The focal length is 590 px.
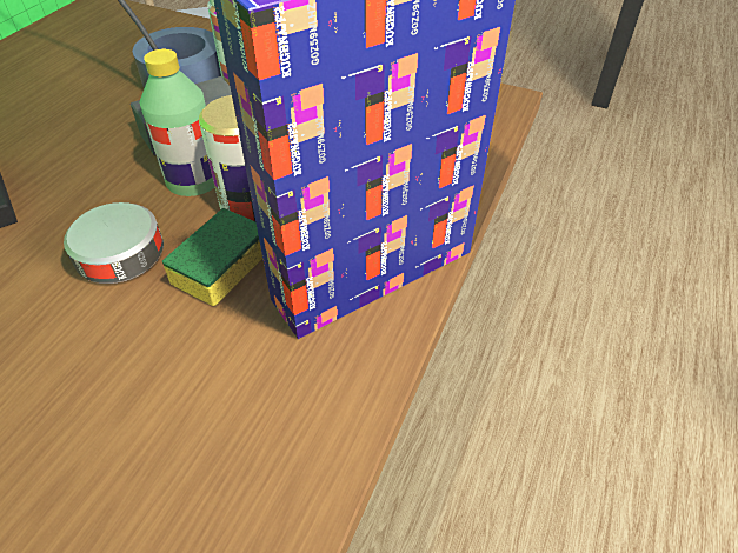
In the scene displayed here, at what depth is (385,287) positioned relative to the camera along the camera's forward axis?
21.54 inches

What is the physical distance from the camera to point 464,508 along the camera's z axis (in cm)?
134.4

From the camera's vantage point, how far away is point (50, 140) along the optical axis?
2.362ft

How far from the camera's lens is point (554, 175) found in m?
2.140

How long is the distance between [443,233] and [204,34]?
19.48 inches

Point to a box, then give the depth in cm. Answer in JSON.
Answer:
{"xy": [367, 106], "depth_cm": 39.0}

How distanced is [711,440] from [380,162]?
55.41 inches

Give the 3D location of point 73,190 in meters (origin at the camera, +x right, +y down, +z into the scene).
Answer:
(-0.330, -0.097, 0.658)

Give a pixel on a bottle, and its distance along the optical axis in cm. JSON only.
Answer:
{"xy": [175, 125], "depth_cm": 58.3}

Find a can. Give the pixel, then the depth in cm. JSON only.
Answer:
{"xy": [113, 242], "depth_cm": 55.3}

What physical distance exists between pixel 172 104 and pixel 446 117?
0.942ft

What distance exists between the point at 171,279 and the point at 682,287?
1.678m

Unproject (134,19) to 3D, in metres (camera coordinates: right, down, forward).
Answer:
(-0.260, -0.286, 0.646)

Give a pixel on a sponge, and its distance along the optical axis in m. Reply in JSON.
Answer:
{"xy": [214, 257], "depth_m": 0.544}

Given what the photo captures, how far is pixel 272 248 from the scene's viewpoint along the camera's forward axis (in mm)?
467

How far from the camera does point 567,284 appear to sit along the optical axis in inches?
70.44

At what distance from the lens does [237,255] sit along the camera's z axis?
0.545 metres

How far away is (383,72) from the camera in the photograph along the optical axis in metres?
0.379
